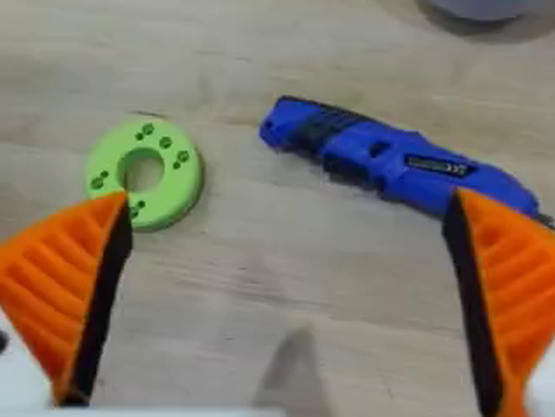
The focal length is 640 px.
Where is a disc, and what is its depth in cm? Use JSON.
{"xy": [144, 174], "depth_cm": 51.2}
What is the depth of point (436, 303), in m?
0.454
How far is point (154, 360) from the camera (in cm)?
45.8
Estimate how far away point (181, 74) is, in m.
0.547
